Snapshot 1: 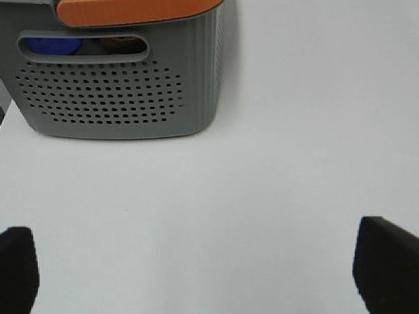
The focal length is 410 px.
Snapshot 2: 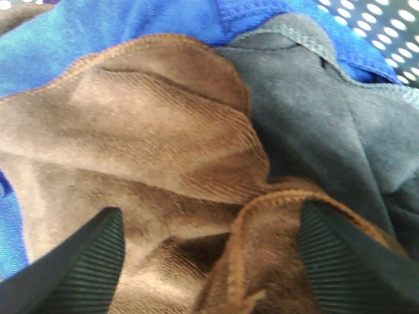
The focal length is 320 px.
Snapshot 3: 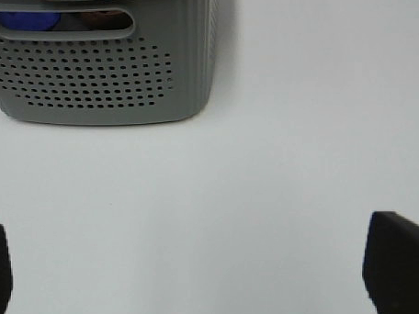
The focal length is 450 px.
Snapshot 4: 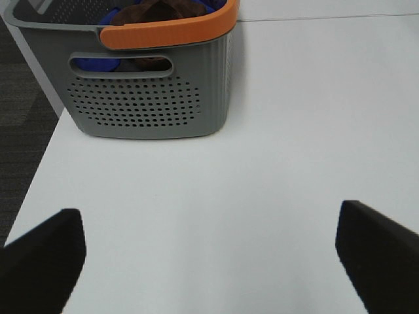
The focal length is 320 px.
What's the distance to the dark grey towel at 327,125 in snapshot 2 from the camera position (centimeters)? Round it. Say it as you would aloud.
Fifteen centimetres
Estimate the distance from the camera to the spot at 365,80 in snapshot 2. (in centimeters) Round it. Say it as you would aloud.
Sixteen centimetres
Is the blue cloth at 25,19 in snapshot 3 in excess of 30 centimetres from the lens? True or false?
True
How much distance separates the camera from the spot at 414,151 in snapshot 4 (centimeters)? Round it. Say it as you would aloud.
Forty-five centimetres
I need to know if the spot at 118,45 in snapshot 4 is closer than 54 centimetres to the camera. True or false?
True
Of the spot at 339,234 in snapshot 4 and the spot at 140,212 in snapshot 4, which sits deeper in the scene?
The spot at 140,212 in snapshot 4
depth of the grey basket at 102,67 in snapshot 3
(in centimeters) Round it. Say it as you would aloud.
Forty-one centimetres
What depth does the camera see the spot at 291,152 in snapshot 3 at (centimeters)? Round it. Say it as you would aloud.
Forty-six centimetres
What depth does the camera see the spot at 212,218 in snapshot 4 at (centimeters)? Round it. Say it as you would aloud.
Forty centimetres
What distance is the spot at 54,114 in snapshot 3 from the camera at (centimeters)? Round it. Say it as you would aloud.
Forty-six centimetres
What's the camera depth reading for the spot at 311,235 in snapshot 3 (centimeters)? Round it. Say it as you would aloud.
Forty centimetres
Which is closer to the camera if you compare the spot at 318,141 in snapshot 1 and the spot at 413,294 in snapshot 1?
The spot at 413,294 in snapshot 1
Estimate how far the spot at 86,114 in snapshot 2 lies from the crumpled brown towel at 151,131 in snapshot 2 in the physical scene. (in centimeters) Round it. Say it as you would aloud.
Four centimetres
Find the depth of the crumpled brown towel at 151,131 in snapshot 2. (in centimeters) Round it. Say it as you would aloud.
Thirteen centimetres
